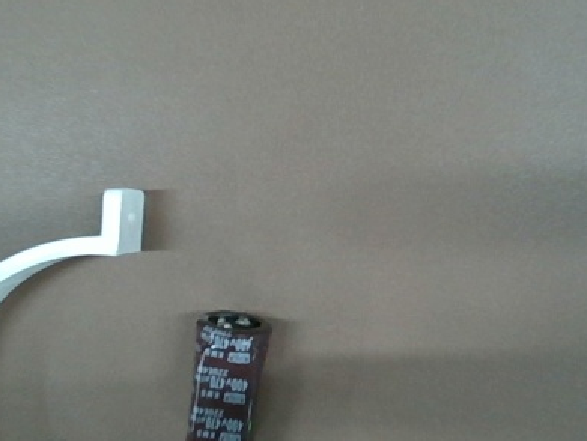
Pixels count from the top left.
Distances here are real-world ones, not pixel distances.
**Question:** Calculate the distance from pixel [88, 438] to pixel [569, 349]. A rough figure will do.
**Answer:** 21 cm

**Question:** Give a pixel on the dark electrolytic capacitor, and its distance along the optical axis in cm. (Use null if it's out of view.)
**Answer:** [228, 396], 21 cm

**Question:** How far from the camera would you say pixel [148, 432] is? A rough figure will do.
**Answer:** 25 cm

